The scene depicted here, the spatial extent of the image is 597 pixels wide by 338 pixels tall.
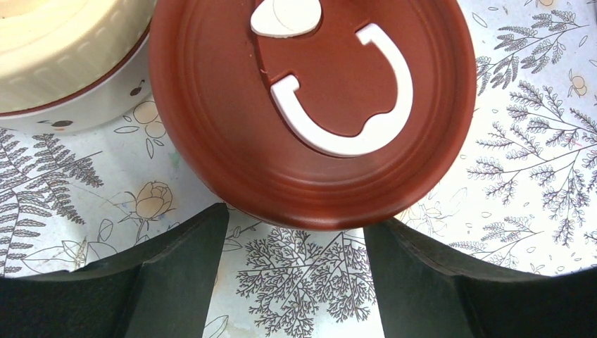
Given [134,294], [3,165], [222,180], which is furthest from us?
[3,165]

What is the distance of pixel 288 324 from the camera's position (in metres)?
0.153

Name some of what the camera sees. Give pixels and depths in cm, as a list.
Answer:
- red-lidded bowl (211,127): 9.3 cm

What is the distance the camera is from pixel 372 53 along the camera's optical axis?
0.102 m

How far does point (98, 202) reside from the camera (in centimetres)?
14.2

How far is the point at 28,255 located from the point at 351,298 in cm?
15.5

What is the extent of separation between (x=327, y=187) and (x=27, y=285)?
0.073 metres

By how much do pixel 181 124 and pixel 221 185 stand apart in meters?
0.021

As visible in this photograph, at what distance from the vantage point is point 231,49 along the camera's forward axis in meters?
0.095

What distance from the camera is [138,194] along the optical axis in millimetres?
146

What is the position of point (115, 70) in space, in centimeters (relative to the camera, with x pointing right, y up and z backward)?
(-6.7, 3.7, -10.8)

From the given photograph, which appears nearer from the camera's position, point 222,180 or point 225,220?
point 222,180

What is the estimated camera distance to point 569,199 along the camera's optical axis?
18.9 centimetres

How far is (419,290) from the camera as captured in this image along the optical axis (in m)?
0.083

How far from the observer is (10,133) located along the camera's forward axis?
138 mm

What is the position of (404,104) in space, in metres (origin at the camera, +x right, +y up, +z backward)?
(0.035, 0.023, -0.102)

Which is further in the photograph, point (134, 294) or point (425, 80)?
point (425, 80)
